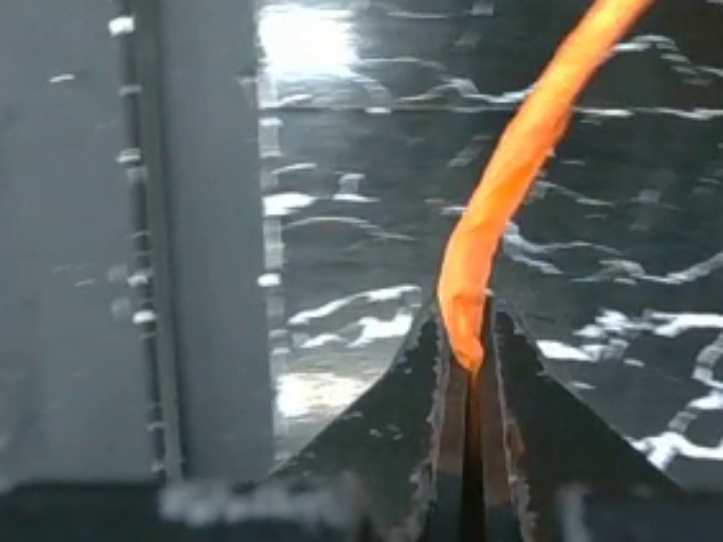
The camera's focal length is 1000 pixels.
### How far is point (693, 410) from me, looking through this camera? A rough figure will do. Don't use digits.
Three hundred sixty-four millimetres

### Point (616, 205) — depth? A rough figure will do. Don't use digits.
Three hundred forty millimetres

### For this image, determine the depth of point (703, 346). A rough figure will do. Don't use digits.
Three hundred fifty-six millimetres

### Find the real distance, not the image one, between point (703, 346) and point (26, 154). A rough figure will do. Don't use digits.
Two hundred forty-three millimetres

